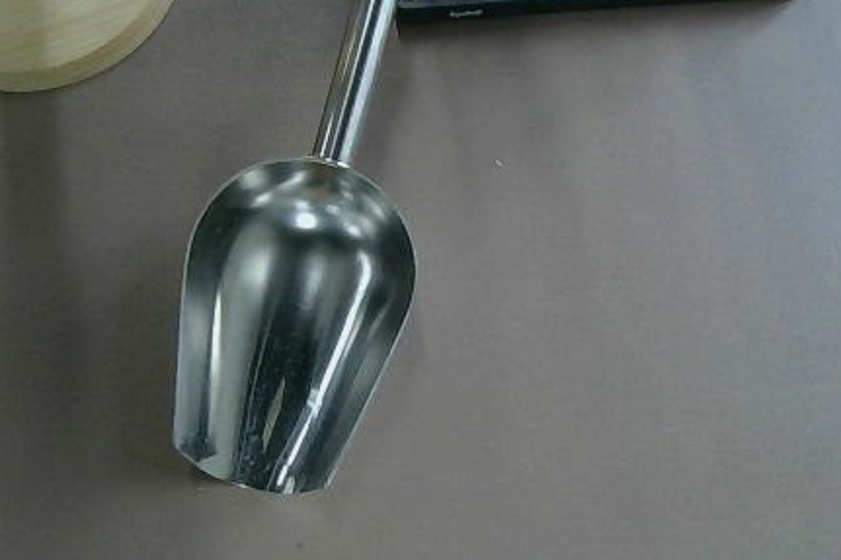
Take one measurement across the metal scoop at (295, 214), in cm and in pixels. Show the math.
Actual size ≈ 8.1 cm
Edge pixels: (214, 201), (406, 233)
Apparent size = √((406 − 214)² + (233 − 201)²) = 195 px
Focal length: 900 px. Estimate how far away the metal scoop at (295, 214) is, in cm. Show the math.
Depth = focal length × actual size / apparent size = 900 × 8.1 / 195 = 37.4 cm
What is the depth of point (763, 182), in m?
0.443
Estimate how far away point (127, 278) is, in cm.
41.1
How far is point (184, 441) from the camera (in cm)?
38.2
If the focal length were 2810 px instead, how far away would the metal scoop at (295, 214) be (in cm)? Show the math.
Depth = focal length × actual size / apparent size = 2810 × 8.1 / 195 = 116.7 cm
